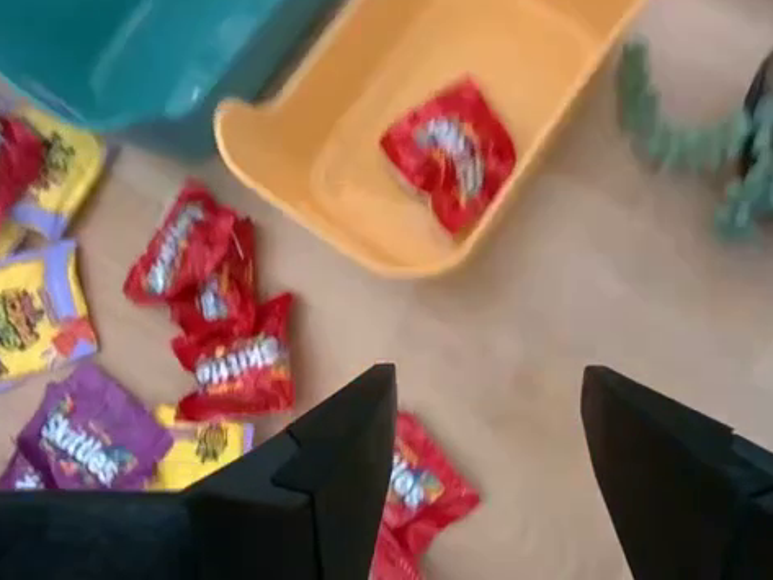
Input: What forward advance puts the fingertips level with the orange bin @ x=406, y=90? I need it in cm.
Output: approximately 24.9 cm
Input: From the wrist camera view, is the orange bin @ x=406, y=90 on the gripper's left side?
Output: yes
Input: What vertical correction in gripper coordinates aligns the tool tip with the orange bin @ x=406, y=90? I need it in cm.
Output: up 5.6 cm
